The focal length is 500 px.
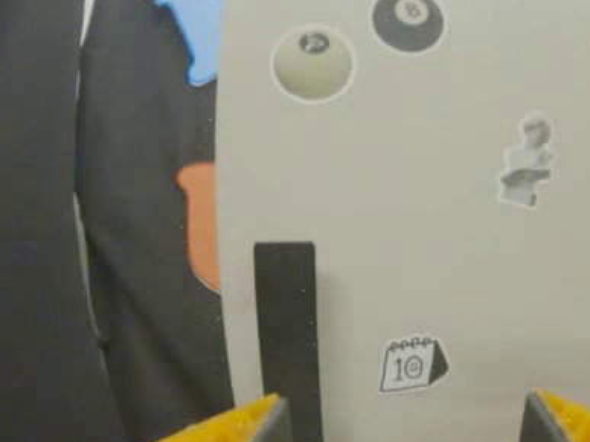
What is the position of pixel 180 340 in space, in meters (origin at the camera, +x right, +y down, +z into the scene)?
(-0.298, 0.340, 1.211)

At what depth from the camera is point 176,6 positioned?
1.21 metres

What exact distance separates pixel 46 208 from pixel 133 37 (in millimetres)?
568

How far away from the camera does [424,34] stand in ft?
0.85

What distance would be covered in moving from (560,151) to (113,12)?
1386mm

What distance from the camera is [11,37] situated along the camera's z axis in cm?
106.9

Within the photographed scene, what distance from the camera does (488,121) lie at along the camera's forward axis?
0.879 ft

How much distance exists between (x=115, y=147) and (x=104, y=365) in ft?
2.23

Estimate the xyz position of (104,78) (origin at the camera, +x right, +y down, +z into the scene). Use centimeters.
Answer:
(-54.5, -44.4, 127.2)

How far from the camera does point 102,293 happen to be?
50.52 inches

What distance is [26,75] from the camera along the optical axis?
3.678 ft

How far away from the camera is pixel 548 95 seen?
0.27 m

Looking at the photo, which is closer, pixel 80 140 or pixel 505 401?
pixel 505 401

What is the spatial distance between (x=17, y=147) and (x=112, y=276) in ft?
1.51

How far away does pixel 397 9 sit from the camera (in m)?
0.26

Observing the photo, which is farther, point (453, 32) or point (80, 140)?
point (80, 140)

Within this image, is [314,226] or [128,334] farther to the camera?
[128,334]
